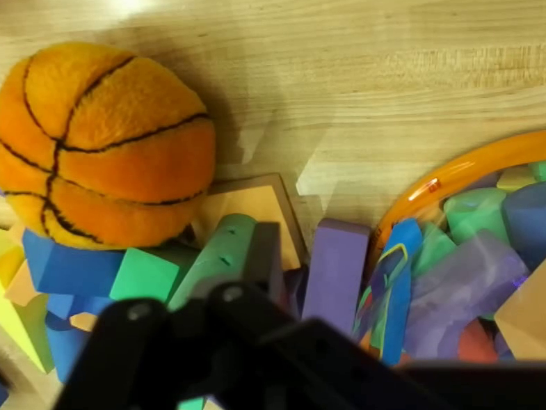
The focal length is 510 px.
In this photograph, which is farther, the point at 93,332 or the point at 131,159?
the point at 131,159

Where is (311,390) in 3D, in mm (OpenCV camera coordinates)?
(6, 30, 83)

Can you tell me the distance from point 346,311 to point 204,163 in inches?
5.67

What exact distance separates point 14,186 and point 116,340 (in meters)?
0.26

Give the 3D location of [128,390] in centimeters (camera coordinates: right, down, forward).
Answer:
(-2.4, 3.1, 8.9)

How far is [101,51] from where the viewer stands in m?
0.31

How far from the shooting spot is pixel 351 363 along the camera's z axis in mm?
86

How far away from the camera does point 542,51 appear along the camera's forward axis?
291 millimetres

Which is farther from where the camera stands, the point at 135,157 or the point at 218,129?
the point at 218,129

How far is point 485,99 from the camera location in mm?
315

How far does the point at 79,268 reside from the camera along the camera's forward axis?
1.201ft

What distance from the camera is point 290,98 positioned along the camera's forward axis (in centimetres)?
35.3

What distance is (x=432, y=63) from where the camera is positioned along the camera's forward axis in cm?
31.3

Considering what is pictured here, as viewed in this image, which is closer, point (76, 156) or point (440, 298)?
point (440, 298)

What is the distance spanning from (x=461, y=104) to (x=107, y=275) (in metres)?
0.27

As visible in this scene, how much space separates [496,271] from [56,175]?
0.25 meters

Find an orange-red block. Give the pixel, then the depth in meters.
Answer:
(475, 342), 0.263 meters

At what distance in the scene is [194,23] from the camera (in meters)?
0.34
